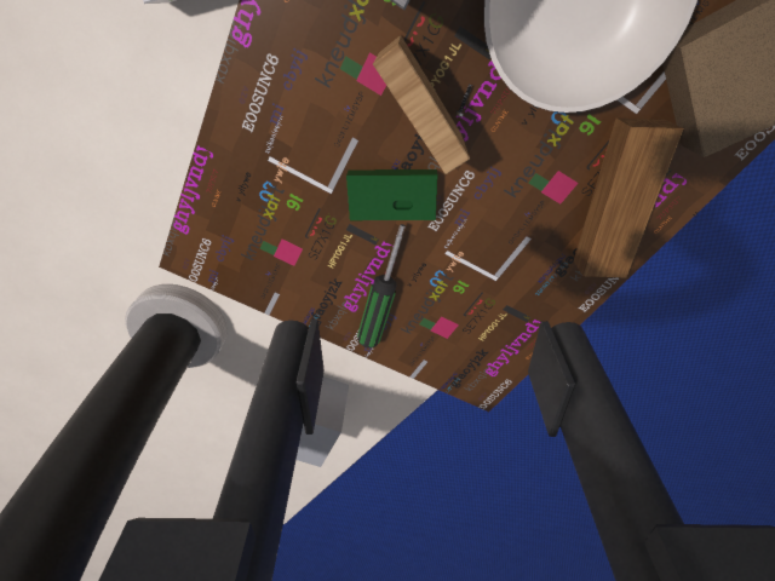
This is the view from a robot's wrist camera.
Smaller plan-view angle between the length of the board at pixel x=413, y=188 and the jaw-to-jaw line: 1°
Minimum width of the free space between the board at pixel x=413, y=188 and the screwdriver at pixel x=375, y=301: 5mm
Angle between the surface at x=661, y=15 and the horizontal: 51°
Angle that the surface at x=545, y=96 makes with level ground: 62°
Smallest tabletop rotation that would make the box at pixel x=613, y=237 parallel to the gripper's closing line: 89°
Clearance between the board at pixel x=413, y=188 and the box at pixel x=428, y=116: 17mm
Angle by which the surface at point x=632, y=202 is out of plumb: 90°
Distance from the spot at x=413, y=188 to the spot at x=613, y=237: 156mm
